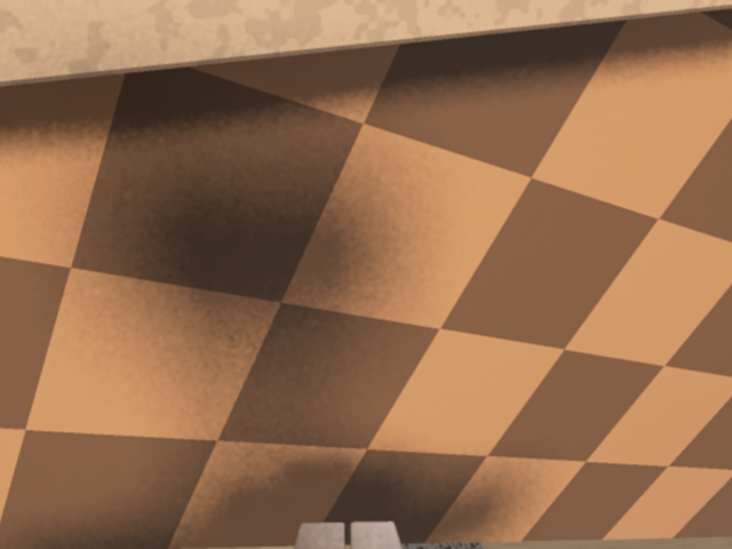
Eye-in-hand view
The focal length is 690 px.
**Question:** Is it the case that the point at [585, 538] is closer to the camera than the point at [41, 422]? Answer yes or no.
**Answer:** No

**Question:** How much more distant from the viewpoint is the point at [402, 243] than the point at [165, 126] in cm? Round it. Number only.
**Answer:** 3

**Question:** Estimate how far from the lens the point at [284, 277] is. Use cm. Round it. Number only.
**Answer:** 13

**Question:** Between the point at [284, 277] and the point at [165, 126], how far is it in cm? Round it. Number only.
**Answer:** 4

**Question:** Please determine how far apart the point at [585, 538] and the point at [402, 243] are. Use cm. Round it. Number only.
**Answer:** 16

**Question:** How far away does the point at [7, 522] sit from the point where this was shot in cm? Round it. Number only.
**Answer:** 14

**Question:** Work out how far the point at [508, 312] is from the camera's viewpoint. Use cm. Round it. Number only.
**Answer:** 16

